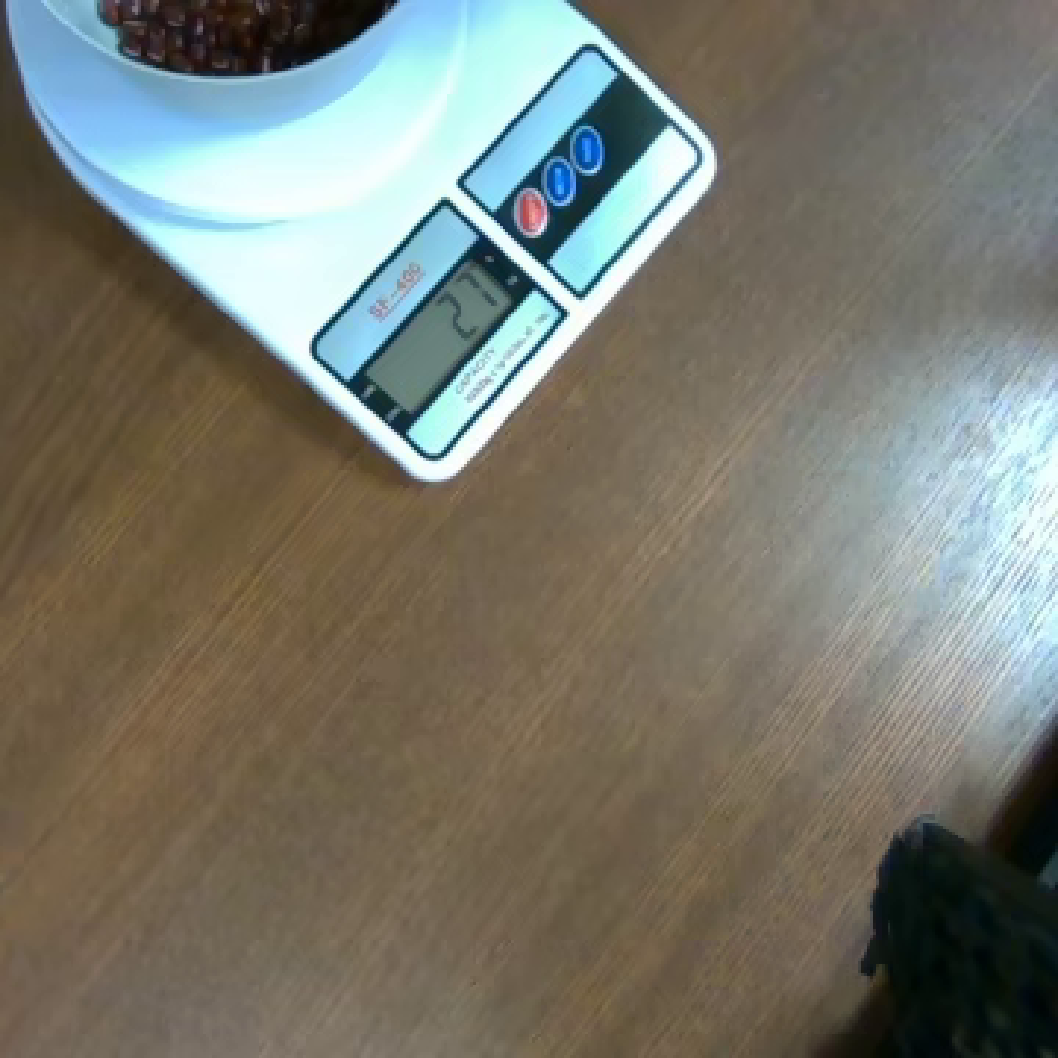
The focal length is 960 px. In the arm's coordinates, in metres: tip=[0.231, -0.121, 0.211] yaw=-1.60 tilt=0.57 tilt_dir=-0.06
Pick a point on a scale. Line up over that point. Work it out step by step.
Scale: pixel (418, 224)
Where the gripper would land: (428, 707)
Gap right in the image ≈ -0.007 m
Gap up in the image ≈ 0.155 m
Image right, in the arm's axes = (cos(yaw), sin(yaw)) = (cos(-1.60), sin(-1.60)) = (-0.029, -1.000)
Image up, in the arm's axes = (-sin(yaw), cos(yaw)) = (1.000, -0.029)
Move = gap right × image right + gap up × image up = -0.007 × (-0.029, -1.000) + 0.155 × (1.000, -0.029) = (0.155, 0.003) m
Goal = tip + move = (0.231, -0.121) + (0.155, 0.003) = (0.386, -0.118) m
Length of the move = √(0.155² + 0.003²) = 0.155 m
Lined up already (within 0.02 m)? 0.155 ≥ 0.02, so no
